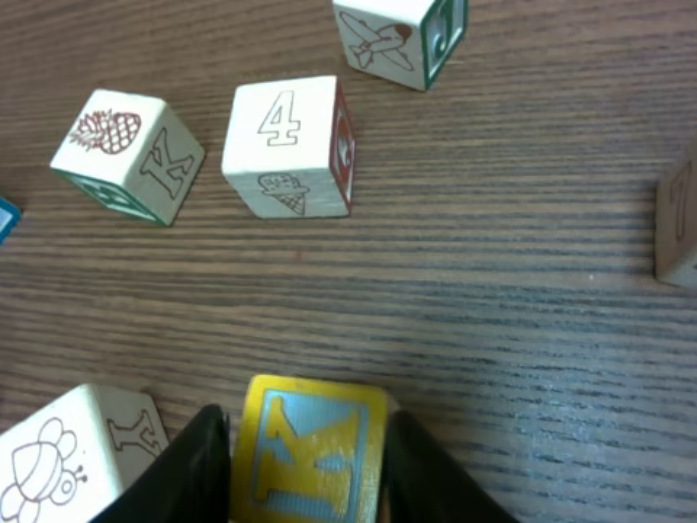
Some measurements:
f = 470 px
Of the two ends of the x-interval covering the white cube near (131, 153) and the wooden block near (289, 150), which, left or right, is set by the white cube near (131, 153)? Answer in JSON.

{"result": "left"}

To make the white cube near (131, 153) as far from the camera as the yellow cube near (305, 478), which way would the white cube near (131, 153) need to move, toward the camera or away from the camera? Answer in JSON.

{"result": "toward the camera"}

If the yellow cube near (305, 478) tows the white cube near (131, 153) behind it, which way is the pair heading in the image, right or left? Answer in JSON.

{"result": "right"}

